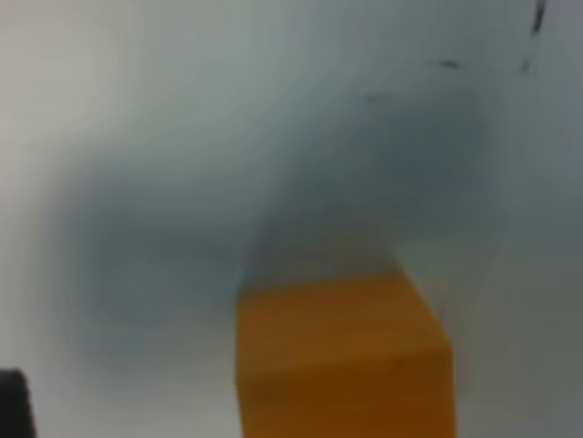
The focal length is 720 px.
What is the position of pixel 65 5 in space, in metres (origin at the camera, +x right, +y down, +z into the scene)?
(-0.046, -0.044, 0.150)

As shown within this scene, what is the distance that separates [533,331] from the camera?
177 mm

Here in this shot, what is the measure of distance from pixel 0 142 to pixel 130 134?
2.7 centimetres

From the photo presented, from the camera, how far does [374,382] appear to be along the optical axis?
0.134m

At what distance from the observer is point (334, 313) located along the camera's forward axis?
0.499 feet

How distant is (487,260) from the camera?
0.563ft

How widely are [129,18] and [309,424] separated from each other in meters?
0.090

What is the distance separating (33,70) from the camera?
0.153m

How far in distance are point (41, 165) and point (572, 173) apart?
120 millimetres

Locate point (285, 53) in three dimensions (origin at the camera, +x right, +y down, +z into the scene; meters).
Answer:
(-0.001, -0.036, 0.156)

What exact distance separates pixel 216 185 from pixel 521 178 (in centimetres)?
7.0

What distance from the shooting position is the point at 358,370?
0.438 ft

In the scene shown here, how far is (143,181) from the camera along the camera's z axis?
160 millimetres

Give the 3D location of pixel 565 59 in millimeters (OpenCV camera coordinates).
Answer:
(61, -35, 162)

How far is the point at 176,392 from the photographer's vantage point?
17.2 centimetres

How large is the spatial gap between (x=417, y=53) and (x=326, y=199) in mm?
38

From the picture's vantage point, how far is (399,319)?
5.75 inches

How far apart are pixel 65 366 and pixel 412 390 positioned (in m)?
0.082
